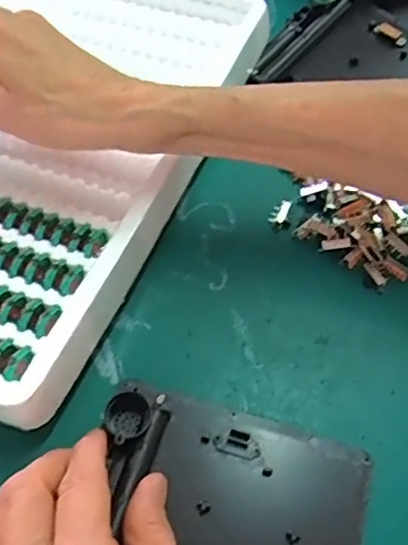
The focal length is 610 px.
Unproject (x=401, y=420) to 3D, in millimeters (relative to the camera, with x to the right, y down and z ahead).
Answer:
(101, 75, 314)

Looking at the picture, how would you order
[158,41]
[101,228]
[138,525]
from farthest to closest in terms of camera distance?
[158,41], [101,228], [138,525]

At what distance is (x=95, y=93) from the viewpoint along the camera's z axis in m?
0.296

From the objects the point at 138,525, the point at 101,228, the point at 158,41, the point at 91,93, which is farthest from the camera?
the point at 158,41

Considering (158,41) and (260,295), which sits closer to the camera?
(260,295)

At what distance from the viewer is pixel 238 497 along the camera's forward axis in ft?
0.964

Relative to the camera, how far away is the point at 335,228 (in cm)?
36.5

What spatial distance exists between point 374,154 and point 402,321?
10.1 centimetres

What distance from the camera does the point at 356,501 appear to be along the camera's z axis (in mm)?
291

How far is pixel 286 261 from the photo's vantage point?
363 millimetres

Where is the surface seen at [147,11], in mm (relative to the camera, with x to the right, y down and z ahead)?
(-41, -191, 446)

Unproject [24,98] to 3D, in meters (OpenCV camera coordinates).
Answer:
(-0.087, -0.085, 0.299)

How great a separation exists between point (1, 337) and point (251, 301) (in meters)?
0.135

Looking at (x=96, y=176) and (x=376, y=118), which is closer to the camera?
(x=376, y=118)

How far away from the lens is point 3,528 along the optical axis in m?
0.242

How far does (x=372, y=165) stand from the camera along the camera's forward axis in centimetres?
30.2

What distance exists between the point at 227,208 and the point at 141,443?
0.156 m

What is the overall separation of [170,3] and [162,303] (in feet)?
0.782

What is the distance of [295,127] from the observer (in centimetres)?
29.6

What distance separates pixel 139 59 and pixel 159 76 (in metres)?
0.024

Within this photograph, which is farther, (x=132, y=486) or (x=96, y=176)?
(x=96, y=176)

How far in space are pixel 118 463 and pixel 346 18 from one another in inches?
13.61

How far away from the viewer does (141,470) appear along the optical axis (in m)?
0.290
